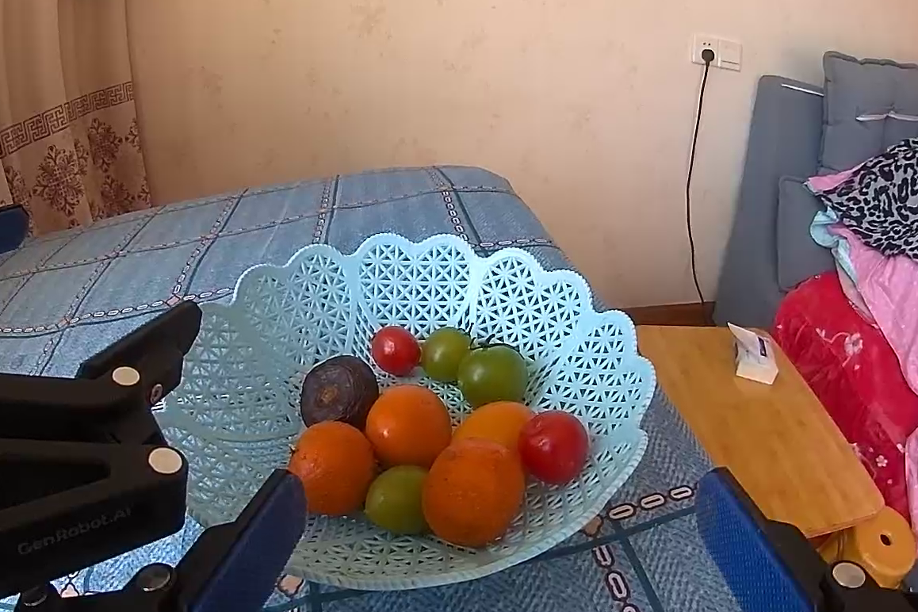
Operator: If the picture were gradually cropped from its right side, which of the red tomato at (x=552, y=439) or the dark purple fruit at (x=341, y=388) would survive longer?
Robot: the dark purple fruit
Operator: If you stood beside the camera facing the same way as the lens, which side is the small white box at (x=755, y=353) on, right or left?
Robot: right
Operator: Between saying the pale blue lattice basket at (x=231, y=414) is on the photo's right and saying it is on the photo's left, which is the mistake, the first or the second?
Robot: the first
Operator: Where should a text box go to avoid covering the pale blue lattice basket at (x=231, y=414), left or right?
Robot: right
